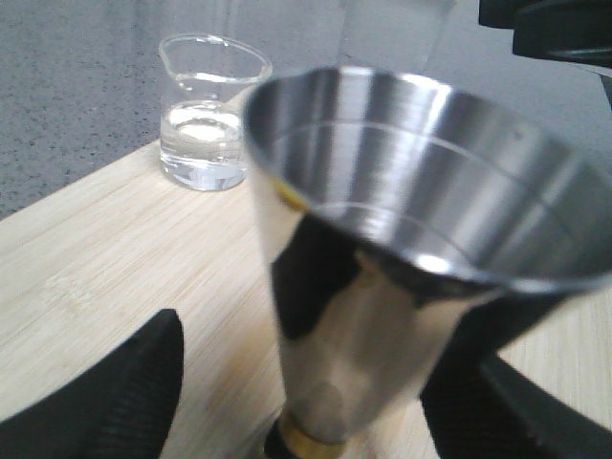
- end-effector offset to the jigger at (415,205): Right: 25mm / up: 36mm / forward: 2mm
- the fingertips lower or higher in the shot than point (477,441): Higher
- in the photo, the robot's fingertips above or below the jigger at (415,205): Below
